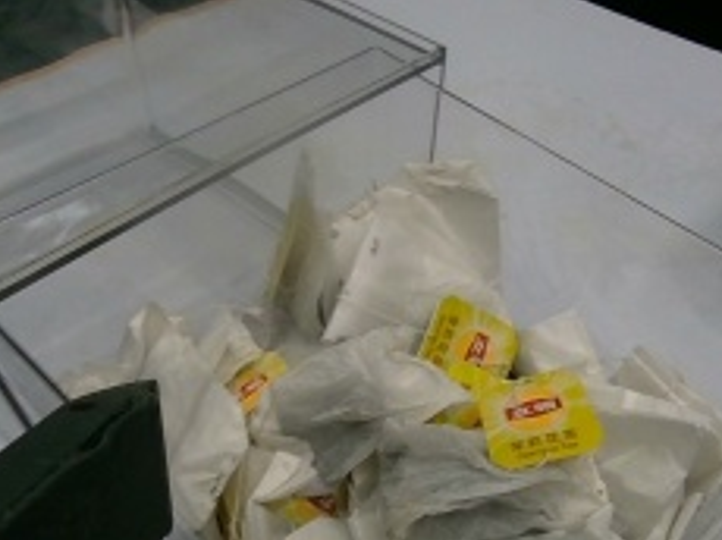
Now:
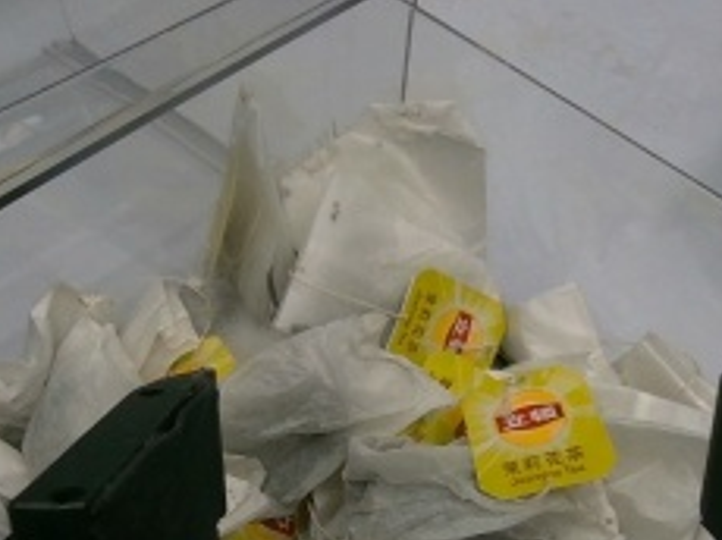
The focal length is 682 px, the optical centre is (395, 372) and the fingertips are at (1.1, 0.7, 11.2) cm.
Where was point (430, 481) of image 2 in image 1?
[450, 454]
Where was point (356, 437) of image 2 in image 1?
[390, 419]
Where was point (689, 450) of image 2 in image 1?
[668, 435]
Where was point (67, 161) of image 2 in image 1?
[155, 208]
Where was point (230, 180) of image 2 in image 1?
[290, 224]
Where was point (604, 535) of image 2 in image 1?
[596, 504]
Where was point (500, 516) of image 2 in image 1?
[507, 481]
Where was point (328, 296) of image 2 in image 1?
[368, 314]
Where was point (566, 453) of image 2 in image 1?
[563, 434]
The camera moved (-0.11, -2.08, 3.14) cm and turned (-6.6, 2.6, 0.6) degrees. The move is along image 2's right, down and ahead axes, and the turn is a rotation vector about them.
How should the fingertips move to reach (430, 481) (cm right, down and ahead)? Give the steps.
Same point in image 1: (450, 454)
Lens distortion: small
With the camera's turn undone = (450, 454) rotated by (6.6, -2.6, -0.6) degrees = (419, 375)
Shift in y = 375 - 481 = -106 px
Pixels from centre = 375 - 372 = 3 px
Depth = (focal length * move down - pixels from centre * move ahead) / shift = (682 * (-2.08) - 3 * 3.14) / (-106) = (-1418.56 - 9.42) / (-106) = -1427.98 / (-106) = 13.5 cm
Right of the camera = (x - centre x) * depth / focal length = (430 - 395) * 13.5 / 682 = 0.7 cm
Down from the camera = (y - centre y) * depth / focal length = (481 - 372) * 13.5 / 682 = 2.2 cm
Offset = (right, down, depth) - fingertips = (0.7, 2.2, 13.5) - (1.1, 0.7, 11.2) = (-0.4, 1.5, 2.3) cm
Is that point where the fingertips would close? no
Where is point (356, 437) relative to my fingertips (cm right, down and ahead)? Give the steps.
Same point in image 1: (390, 419)
Lens distortion: small
With the camera's turn undone = (390, 419) rotated by (6.6, -2.6, -0.6) degrees = (359, 341)
Shift in y = 341 - 437 = -96 px
Pixels from centre = 341 - 372 = -31 px
Depth = (focal length * move down - pixels from centre * move ahead) / shift = (682 * (-2.08) - (-31) * 3.14) / (-96) = (-1418.56 - (-97.34)) / (-96) = -1321.22 / (-96) = 13.8 cm
Right of the camera = (x - centre x) * depth / focal length = (356 - 395) * 13.8 / 682 = -0.8 cm
Down from the camera = (y - centre y) * depth / focal length = (437 - 372) * 13.8 / 682 = 1.3 cm
Offset = (right, down, depth) - fingertips = (-0.8, 1.3, 13.8) - (1.1, 0.7, 11.2) = (-1.9, 0.6, 2.6) cm
Is that point where the fingertips would close? no
